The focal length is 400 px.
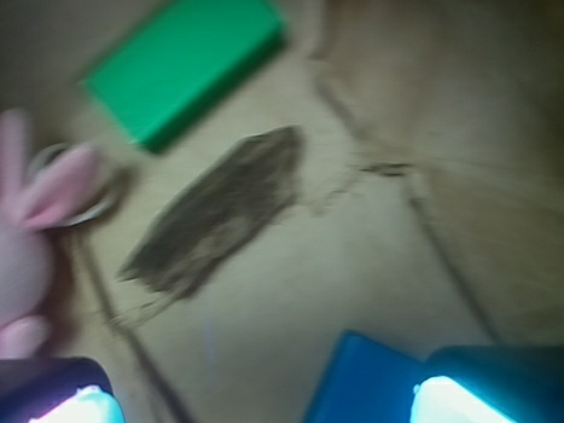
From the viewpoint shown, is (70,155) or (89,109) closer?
(70,155)

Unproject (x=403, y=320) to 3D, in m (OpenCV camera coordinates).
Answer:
(0.041, 0.036, 0.132)

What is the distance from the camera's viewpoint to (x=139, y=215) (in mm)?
135

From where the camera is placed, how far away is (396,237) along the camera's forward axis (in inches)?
5.30

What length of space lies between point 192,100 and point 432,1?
0.278ft

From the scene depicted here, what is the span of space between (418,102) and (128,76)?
9.3 cm

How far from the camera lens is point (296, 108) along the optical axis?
13.9 centimetres

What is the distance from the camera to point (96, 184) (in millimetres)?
121

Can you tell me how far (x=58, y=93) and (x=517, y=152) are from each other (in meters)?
0.155

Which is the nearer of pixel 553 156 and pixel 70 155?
pixel 70 155

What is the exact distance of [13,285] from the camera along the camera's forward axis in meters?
0.104

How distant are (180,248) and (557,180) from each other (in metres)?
0.124

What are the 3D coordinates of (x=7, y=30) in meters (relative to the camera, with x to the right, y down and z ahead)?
(-0.084, -0.056, 0.115)

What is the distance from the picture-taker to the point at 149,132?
0.124 m

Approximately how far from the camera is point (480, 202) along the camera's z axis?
0.426ft

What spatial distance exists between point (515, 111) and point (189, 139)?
11.0 centimetres

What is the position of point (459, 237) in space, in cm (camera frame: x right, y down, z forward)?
(5.4, 0.8, 12.3)

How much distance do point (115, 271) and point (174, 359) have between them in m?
0.036

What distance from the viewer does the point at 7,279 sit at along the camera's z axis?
0.338ft

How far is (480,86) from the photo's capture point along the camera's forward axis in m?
0.137
